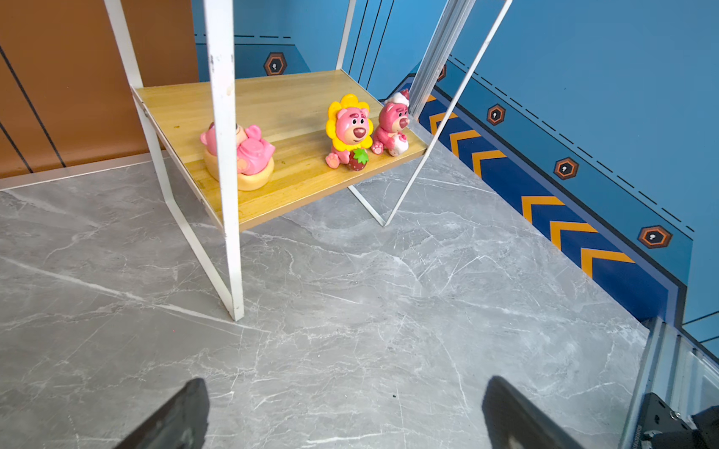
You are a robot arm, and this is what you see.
Of the spot at pixel 28,159 and the spot at pixel 503,91, the shallower in depth is the spot at pixel 28,159.
Checking the spot at pixel 87,168 against the spot at pixel 685,9, the farther from the camera turns out to be the spot at pixel 685,9.
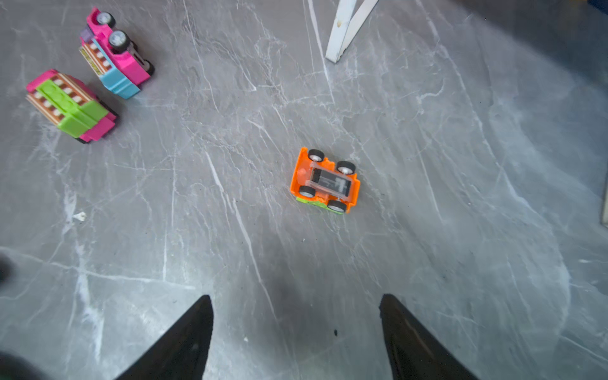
Of the spot at pixel 512,34 and the spot at pixel 382,312, the shallower in depth is the spot at pixel 382,312.
Checking the spot at pixel 199,335 against the spot at pixel 504,45, the farther from the camera turns out to be the spot at pixel 504,45.
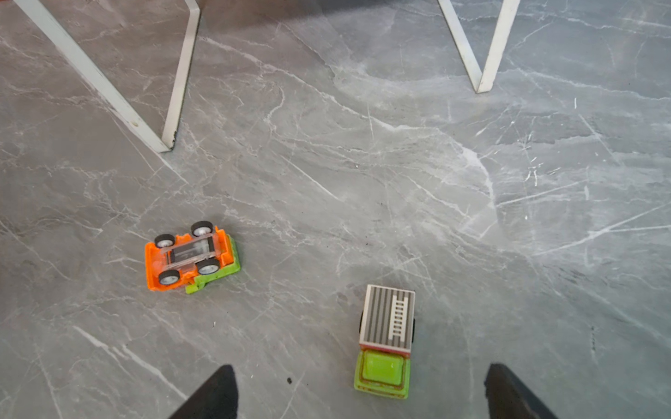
Of the spot at pixel 364,374 and the spot at pixel 331,55, the shallower in depth is the spot at pixel 364,374.
Checking the spot at pixel 519,297 against the spot at pixel 91,123, the farther from the camera turns out to be the spot at pixel 91,123.
